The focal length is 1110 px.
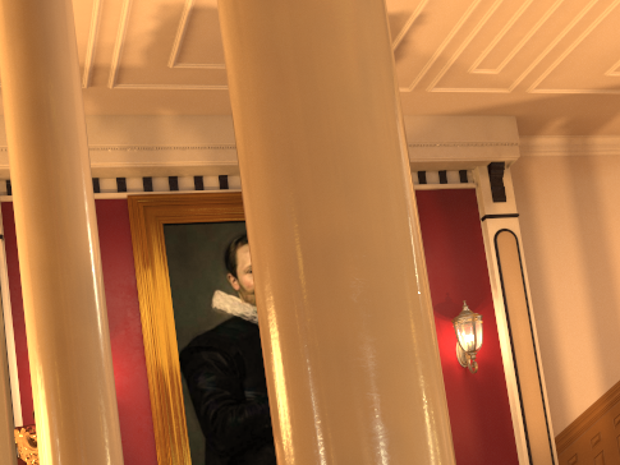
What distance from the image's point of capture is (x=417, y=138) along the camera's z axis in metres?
11.1

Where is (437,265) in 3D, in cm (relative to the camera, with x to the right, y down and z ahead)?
(128, 32, 1118)

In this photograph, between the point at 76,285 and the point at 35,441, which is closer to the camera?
the point at 76,285

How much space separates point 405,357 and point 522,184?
1011cm

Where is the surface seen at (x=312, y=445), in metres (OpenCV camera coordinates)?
(0.01, 0.40, 2.08)

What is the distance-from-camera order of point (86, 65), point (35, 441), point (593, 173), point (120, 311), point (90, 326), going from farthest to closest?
point (593, 173) > point (120, 311) > point (86, 65) > point (35, 441) > point (90, 326)

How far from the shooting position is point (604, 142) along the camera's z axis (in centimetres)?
1238

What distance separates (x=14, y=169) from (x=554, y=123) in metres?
7.49

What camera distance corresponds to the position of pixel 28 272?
17.4 feet

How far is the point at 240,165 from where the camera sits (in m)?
2.34

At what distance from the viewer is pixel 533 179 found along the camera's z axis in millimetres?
12036

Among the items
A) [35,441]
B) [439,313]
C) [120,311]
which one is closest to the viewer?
[35,441]

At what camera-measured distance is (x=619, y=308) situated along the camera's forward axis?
11.8m

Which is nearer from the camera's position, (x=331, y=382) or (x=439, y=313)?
(x=331, y=382)

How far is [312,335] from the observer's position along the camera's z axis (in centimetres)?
213

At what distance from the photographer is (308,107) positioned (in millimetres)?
2239

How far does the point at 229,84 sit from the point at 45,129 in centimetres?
322

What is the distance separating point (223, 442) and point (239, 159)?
26.4 ft

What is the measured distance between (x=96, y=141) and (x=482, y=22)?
11.5 ft

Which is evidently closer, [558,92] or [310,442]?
[310,442]

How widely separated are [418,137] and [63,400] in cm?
661

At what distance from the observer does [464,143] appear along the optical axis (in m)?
11.2

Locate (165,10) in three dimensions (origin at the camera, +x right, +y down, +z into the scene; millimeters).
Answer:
(-1036, -1592, 8749)
